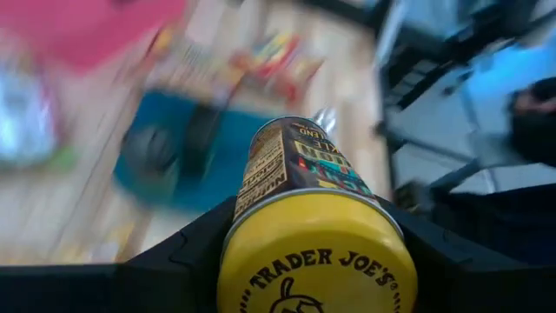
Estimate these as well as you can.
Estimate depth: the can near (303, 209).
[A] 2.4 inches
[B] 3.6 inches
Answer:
A
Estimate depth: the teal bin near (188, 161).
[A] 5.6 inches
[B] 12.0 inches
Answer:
B
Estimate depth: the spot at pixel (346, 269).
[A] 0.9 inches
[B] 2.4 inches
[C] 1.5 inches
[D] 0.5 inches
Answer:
B
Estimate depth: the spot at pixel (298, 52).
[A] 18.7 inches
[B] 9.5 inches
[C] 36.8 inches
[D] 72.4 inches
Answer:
A
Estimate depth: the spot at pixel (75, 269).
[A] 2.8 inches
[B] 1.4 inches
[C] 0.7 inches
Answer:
B
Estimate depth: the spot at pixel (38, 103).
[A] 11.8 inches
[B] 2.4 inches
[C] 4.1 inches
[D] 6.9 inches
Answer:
A
